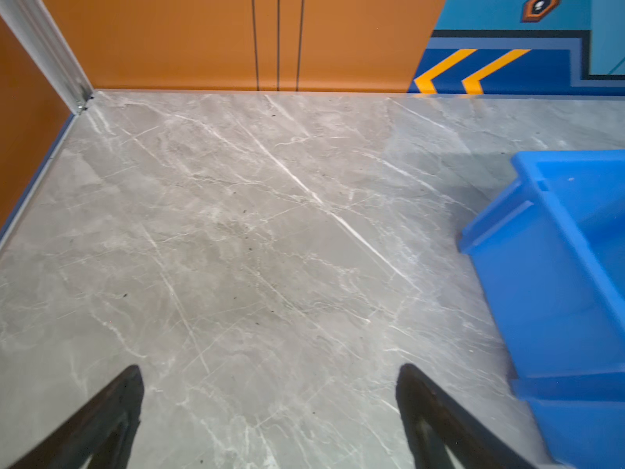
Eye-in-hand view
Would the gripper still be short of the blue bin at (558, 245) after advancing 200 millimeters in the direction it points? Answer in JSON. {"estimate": false}
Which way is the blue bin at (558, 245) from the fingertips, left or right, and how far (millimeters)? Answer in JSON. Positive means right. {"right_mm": 222}
